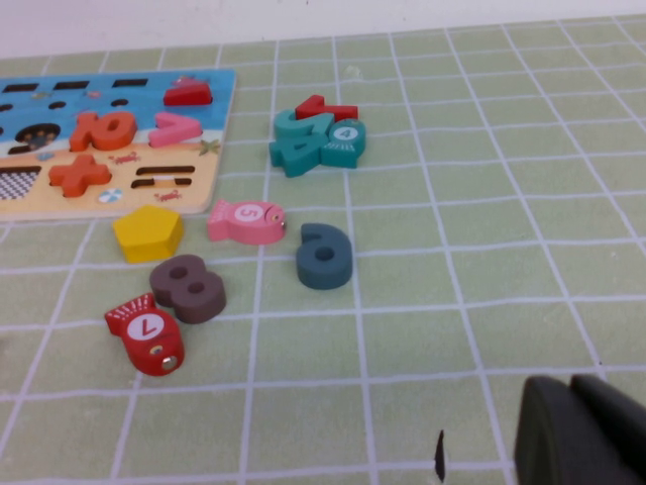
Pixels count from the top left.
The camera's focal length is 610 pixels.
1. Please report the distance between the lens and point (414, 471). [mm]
~280 mm
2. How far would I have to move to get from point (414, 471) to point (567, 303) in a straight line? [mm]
~141 mm
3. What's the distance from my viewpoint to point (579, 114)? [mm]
~500 mm
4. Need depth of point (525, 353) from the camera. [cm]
~32.7 cm
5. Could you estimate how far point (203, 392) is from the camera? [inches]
~12.2 in
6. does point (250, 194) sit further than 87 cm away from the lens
no
